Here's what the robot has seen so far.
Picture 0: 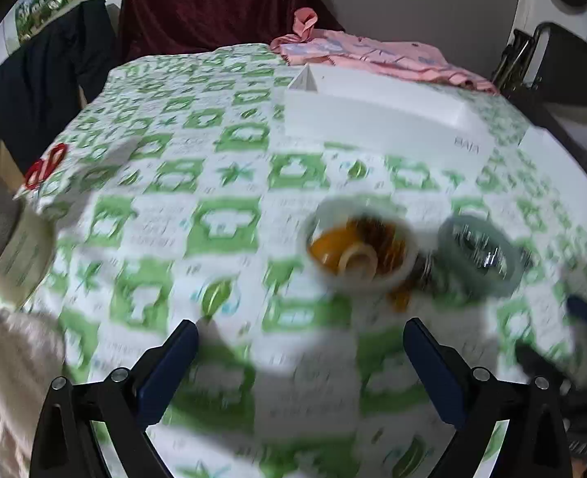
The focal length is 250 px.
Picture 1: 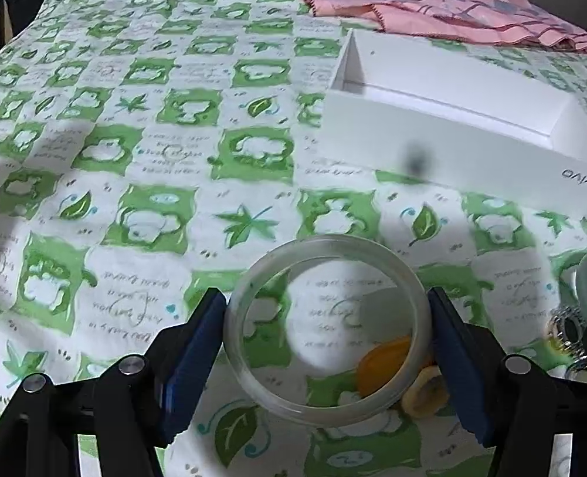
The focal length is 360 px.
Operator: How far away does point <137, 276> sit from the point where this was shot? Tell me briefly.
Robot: That's 0.153 m.
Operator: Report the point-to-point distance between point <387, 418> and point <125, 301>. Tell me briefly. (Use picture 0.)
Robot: Around 0.152 m.
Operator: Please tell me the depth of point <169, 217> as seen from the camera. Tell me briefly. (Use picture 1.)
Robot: It's about 0.174 m away.
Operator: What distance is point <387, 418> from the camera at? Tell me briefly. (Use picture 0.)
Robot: Somewhere near 0.088 m.
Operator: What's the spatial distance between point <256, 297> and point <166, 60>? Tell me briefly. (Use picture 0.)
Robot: They're about 0.562 m apart.
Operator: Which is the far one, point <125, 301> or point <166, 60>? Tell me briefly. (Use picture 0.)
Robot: Point <166, 60> is further away.
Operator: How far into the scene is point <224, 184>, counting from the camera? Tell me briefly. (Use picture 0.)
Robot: Around 0.172 m.
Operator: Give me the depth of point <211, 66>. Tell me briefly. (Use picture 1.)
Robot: The camera is 0.261 m from point <211, 66>.
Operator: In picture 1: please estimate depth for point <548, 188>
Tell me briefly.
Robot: It's about 0.177 m away.
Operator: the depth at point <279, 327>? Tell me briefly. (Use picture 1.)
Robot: It's 0.146 m away.
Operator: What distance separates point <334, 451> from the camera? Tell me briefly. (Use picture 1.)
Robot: Depth: 0.117 m.
